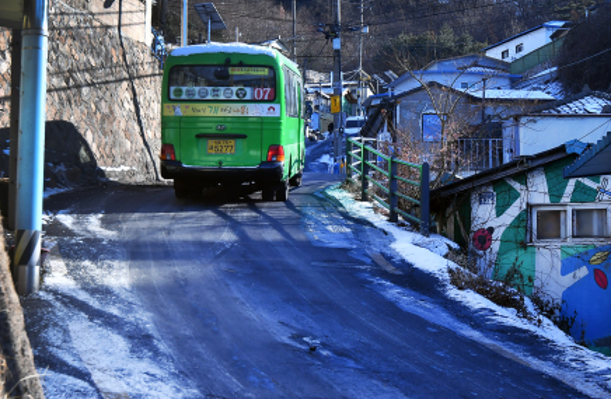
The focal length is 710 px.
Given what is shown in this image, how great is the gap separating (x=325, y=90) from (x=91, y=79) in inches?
1944

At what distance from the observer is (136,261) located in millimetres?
9869

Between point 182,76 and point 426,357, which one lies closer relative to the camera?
point 426,357

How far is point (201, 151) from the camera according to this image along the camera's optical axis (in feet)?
47.4

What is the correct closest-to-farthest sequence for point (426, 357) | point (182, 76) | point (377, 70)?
point (426, 357)
point (182, 76)
point (377, 70)

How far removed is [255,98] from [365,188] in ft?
11.3

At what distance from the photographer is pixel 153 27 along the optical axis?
1213 inches

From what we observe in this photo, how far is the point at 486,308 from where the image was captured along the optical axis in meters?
9.13

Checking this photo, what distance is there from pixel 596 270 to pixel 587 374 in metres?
9.83

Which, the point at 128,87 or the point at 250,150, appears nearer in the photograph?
the point at 250,150

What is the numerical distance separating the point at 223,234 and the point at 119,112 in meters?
12.6

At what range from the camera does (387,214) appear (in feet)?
47.4

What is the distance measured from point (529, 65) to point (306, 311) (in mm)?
40493

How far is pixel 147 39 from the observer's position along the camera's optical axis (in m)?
27.2

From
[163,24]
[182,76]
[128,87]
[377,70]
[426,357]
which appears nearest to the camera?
[426,357]

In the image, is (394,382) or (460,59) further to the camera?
(460,59)

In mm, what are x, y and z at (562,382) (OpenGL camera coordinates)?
(2439, -1740, -6782)

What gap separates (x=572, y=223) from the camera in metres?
16.6

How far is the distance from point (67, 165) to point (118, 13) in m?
7.97

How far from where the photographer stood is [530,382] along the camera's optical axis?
6.70 meters

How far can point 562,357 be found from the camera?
761 cm

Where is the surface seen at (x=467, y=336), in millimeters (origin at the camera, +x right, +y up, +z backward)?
(1819, -1542, -8033)

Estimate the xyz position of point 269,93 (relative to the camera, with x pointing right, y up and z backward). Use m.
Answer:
(-0.72, 2.16, -14.43)
